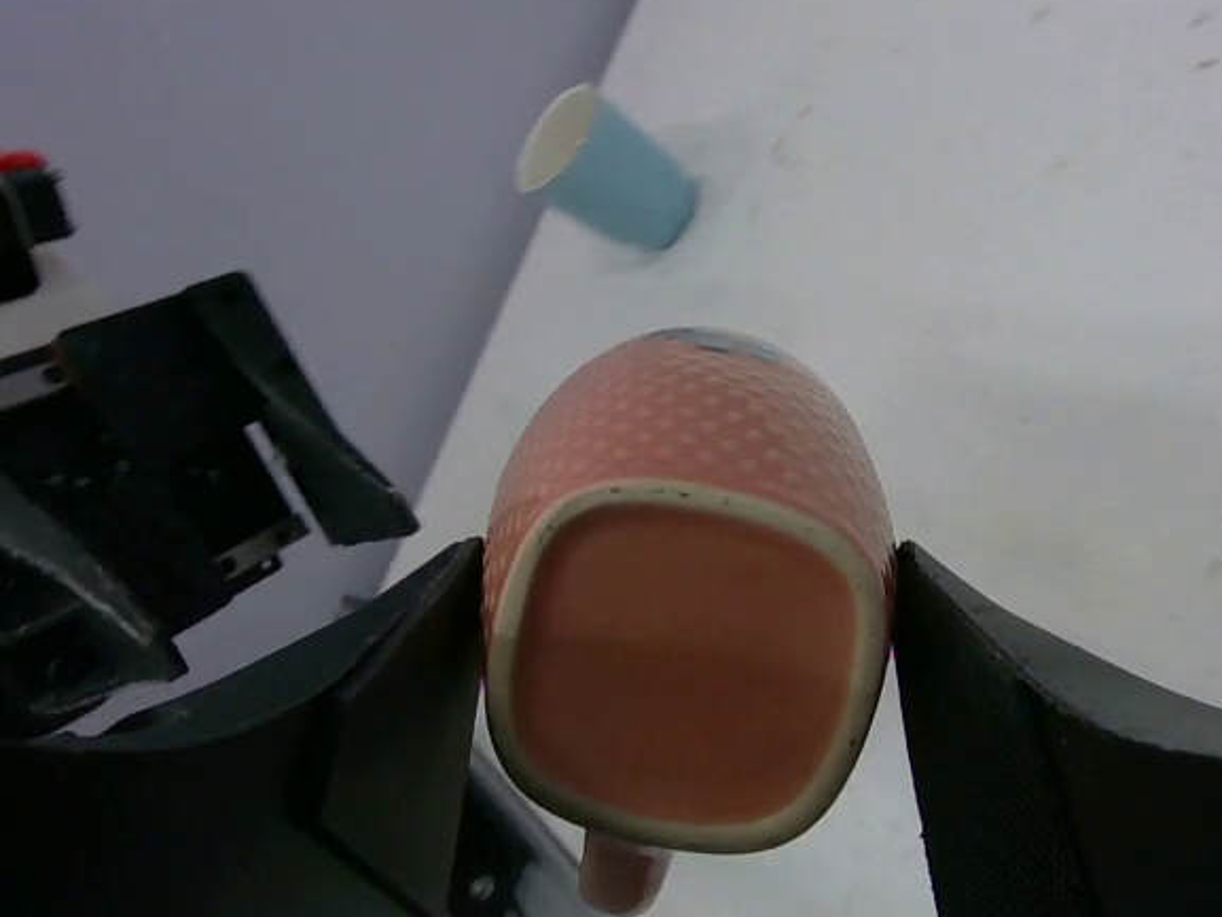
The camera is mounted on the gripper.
The actual length of the light blue cup is close to 5.0in.
Along its longest axis, the salmon pink mug measures 3.1in.
The real-world width of the light blue cup is close to 3.0in.
